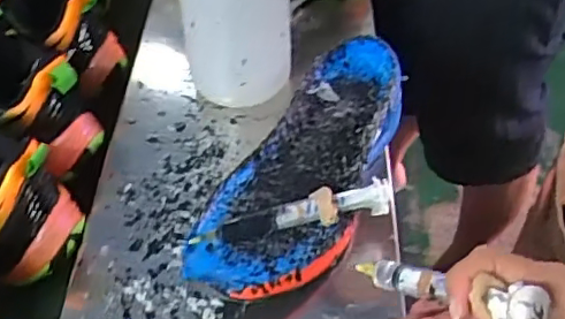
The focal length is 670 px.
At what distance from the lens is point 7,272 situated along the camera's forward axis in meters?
0.503

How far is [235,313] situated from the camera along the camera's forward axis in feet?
1.515

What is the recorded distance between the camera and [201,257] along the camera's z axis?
0.469 metres

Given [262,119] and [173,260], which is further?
[262,119]

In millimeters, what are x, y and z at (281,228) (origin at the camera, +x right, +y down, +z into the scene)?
(-1, 49, 475)

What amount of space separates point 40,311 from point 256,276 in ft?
0.560

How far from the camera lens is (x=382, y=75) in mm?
582

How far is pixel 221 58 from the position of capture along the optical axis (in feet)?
1.886

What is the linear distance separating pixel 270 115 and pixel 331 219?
0.156 metres

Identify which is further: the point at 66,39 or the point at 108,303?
the point at 66,39

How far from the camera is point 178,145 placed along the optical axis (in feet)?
1.897

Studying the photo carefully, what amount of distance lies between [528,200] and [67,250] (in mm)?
779

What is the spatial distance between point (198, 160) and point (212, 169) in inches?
0.67

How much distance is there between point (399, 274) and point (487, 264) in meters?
0.061

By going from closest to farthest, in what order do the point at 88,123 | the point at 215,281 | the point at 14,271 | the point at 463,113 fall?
the point at 215,281 < the point at 14,271 < the point at 88,123 < the point at 463,113

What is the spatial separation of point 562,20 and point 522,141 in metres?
0.231

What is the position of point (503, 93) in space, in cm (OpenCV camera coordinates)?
(28.1, -8.4, 86.8)

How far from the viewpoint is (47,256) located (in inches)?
19.70

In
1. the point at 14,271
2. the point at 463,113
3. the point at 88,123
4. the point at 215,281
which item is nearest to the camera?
the point at 215,281

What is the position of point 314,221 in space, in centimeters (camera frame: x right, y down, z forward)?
(2.3, 4.4, 48.0)

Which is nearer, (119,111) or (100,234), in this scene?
(100,234)

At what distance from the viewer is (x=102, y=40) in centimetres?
65.9

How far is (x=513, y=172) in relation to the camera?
40.68 inches
